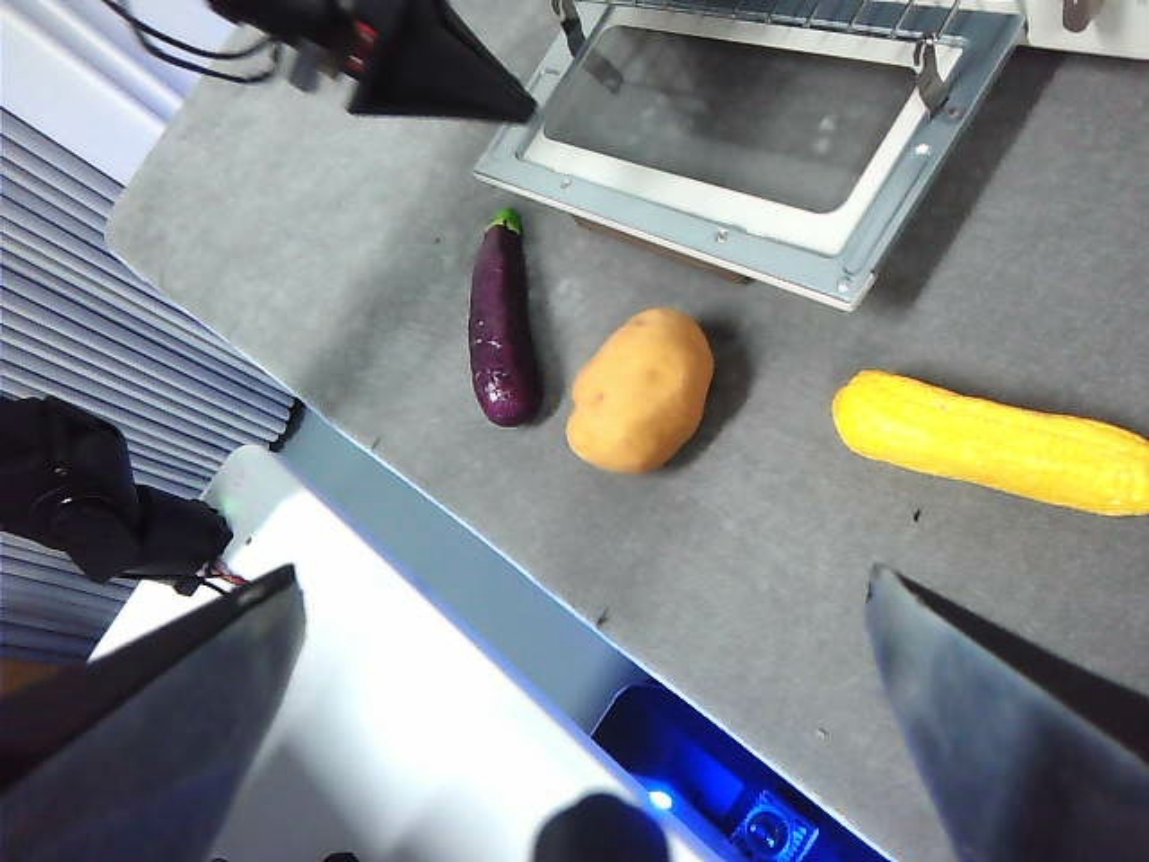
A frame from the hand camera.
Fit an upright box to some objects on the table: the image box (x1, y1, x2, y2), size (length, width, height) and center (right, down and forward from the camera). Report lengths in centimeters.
1. purple eggplant: [469, 208, 542, 426], [15.8, 3.4, 3.5], [-4.3, -7.3, 50.6] cm

